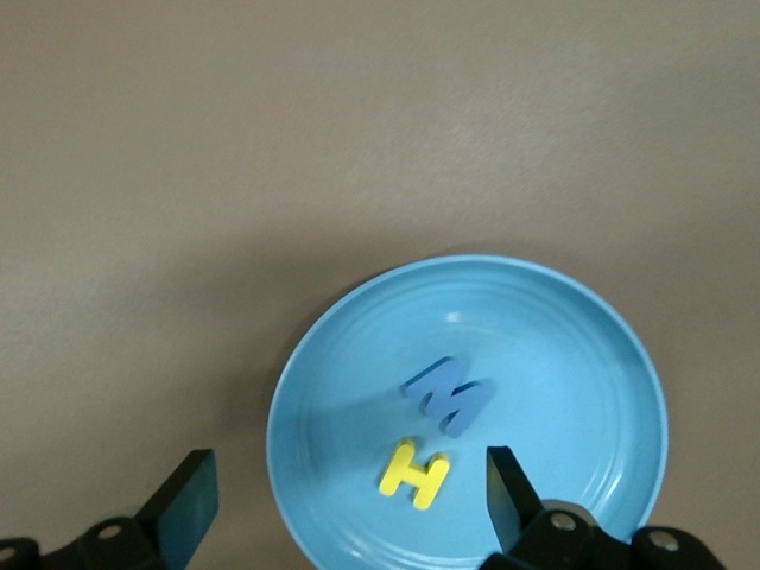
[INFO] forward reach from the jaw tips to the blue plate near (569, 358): 75 millimeters.
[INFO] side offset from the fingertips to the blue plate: Right by 108 millimeters.
